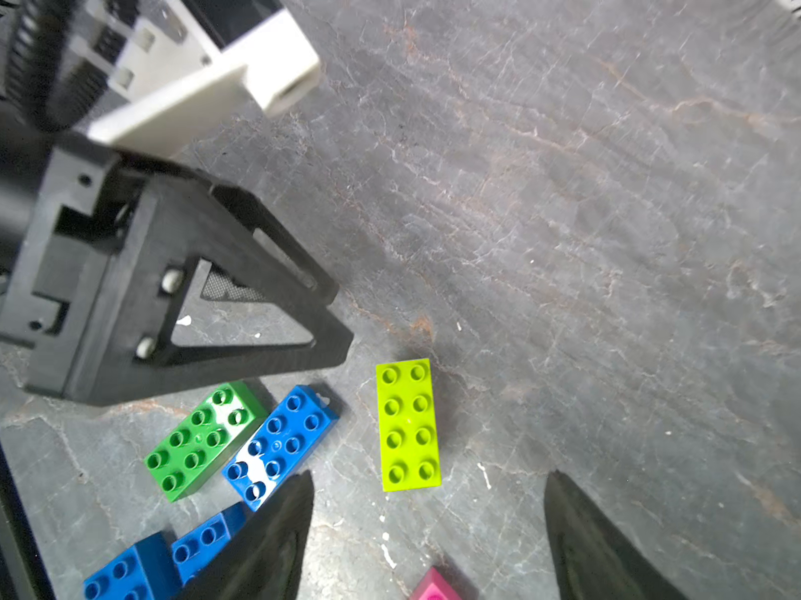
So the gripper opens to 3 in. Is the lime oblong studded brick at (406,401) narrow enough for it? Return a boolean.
True

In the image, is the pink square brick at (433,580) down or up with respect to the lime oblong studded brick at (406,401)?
Down.

